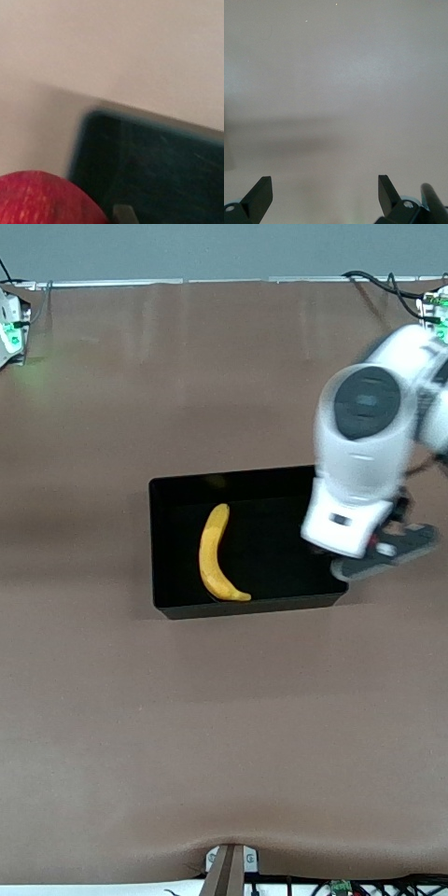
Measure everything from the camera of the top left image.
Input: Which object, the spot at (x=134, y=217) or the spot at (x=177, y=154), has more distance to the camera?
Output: The spot at (x=177, y=154).
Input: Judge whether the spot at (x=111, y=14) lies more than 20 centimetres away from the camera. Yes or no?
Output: Yes.
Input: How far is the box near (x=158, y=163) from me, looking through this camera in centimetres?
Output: ~40.0 centimetres.
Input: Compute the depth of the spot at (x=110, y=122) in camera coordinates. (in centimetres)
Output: ~39.2 centimetres.
